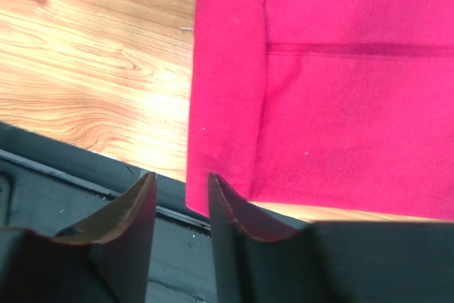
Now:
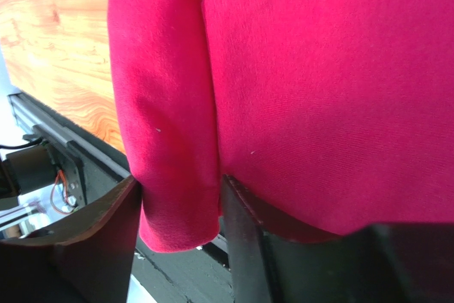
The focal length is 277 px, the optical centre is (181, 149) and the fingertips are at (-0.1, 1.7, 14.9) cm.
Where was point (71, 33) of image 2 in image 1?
[69, 24]
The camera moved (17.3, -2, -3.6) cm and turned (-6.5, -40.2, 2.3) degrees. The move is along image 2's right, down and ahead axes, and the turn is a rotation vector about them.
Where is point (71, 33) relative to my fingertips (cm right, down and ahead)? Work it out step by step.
Same point in image 1: (69, 24)
Lens distortion: small
Corrected for the turn = (69, 24) rotated by (6.5, 40.2, -2.3) degrees = (266, -11)
Shift in x = 266 − 71 = 195 px
Pixels from centre = 266 − 181 = 85 px
Depth = (focal length × move right − pixels from centre × move ahead) ÷ shift = (277 × 17.3 − 85 × (-3.6)) ÷ 195 = (4792.1 − (-306)) ÷ 195 = 5098.1 ÷ 195 = 26.1 cm
Right of the camera ≈ -10.5 cm
Down from the camera ≈ -11.1 cm
Offset = (right, down, depth) − fingertips = (-10.5, -11.1, 26.1) − (-0.1, 1.7, 14.9) = (-10.4, -12.8, 11.2) cm
Is that point where the fingertips would close? no
